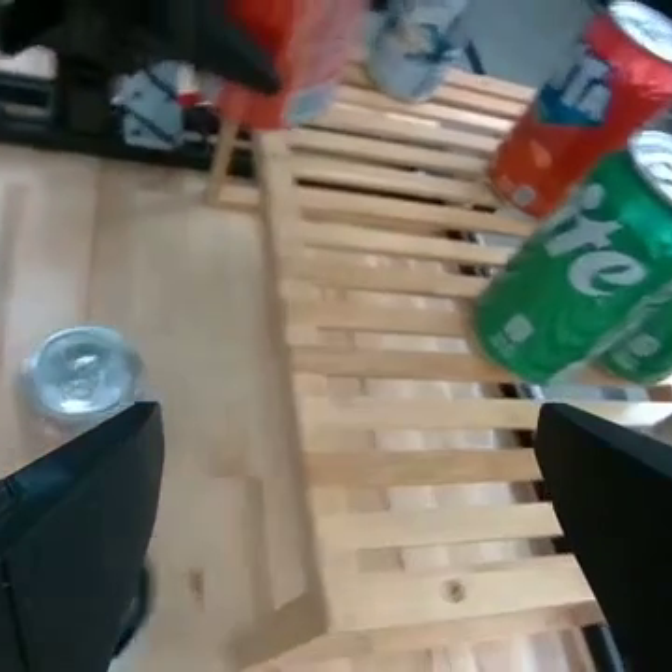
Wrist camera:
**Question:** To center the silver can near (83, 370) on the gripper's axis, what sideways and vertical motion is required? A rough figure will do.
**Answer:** left 5 in; down 3 in

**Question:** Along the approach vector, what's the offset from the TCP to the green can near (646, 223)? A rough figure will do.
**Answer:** approx. 5 in

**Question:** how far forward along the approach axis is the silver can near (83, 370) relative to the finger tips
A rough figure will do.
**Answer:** approx. 7 in

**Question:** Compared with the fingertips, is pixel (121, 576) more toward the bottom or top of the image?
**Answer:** bottom

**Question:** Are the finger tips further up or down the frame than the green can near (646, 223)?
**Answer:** down

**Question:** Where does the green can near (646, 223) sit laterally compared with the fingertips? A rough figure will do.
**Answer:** right 5 in

